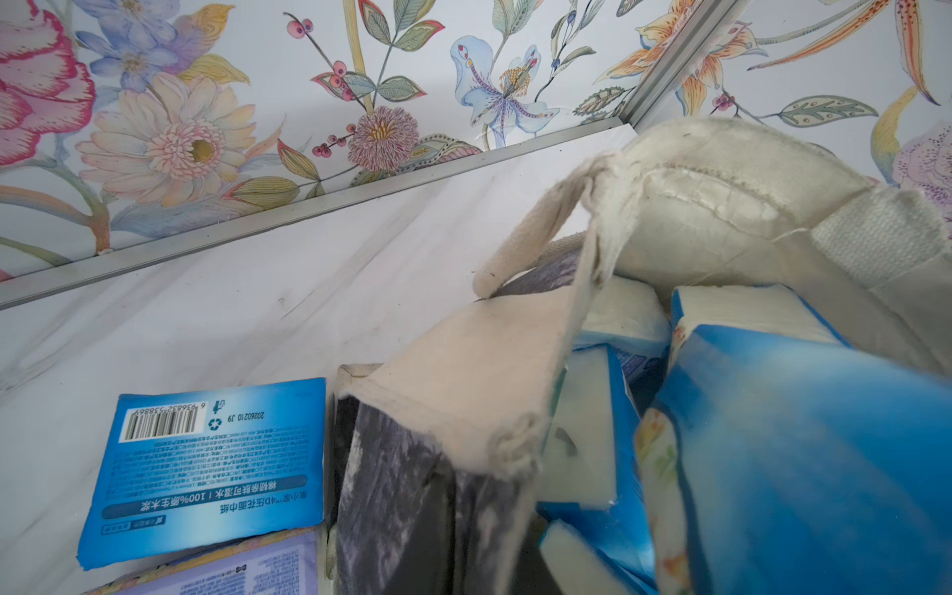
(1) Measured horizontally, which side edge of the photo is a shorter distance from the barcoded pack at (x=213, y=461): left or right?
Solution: left
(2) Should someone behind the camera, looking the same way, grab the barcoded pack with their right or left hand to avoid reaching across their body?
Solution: left
